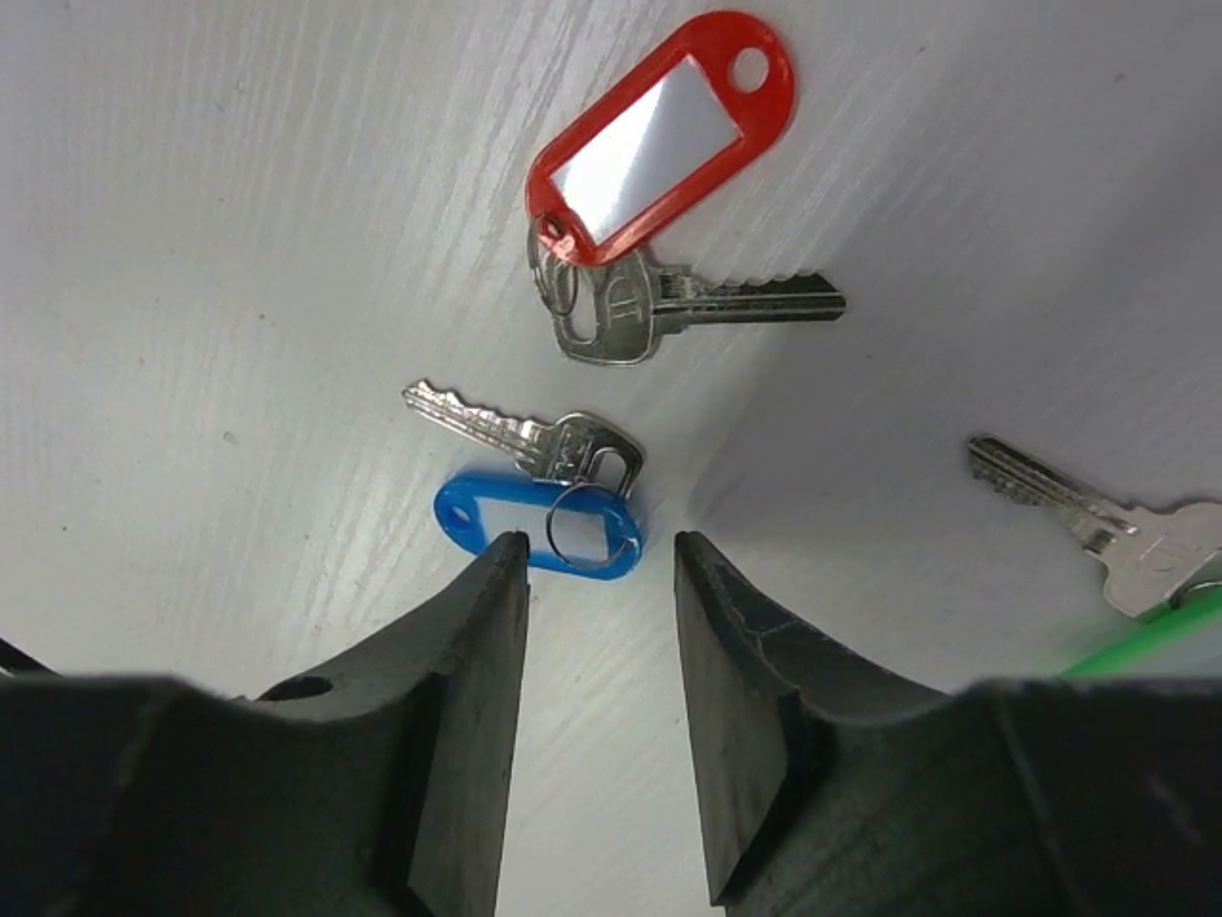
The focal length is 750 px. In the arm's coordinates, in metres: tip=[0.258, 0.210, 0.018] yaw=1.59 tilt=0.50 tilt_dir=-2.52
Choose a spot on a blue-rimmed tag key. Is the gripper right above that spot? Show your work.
Blue-rimmed tag key: at (583, 533)
Going straight down, the gripper lands at: (614, 522)
Error right in the picture ≈ -0.008 m
Error up in the picture ≈ -0.006 m
Picture right, in the arm's axes = (cos(yaw), sin(yaw)) = (cos(1.59), sin(1.59)) = (-0.019, 1.000)
Picture up, in the arm's axes = (-sin(yaw), cos(yaw)) = (-1.000, -0.019)
Move = error right · picture right + error up · picture up = -0.008 · (-0.019, 1.000) + (-0.006) · (-1.000, -0.019) = (0.006, -0.008) m
Target = tip + move = (0.258, 0.210) + (0.006, -0.008) = (0.264, 0.202) m
Length of the move = √(0.006² + (-0.008)²) = 0.010 m
Lined up (within 0.02 m)? 0.010 < 0.02, so yes
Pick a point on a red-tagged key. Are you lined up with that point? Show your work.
Red-tagged key: at (701, 106)
Going straight down, the gripper lands at: (614, 522)
Error right in the picture ≈ 0.014 m
Error up in the picture ≈ 0.080 m
Picture right, in the arm's axes = (cos(yaw), sin(yaw)) = (cos(1.59), sin(1.59)) = (-0.019, 1.000)
Picture up, in the arm's axes = (-sin(yaw), cos(yaw)) = (-1.000, -0.019)
Move = error right · picture right + error up · picture up = 0.014 · (-0.019, 1.000) + 0.080 · (-1.000, -0.019) = (-0.080, 0.012) m
Target = tip + move = (0.258, 0.210) + (-0.080, 0.012) = (0.178, 0.222) m
Length of the move = √((-0.080)² + 0.012²) = 0.081 m
Lined up (within 0.02 m)? 0.081 ≥ 0.02, so no
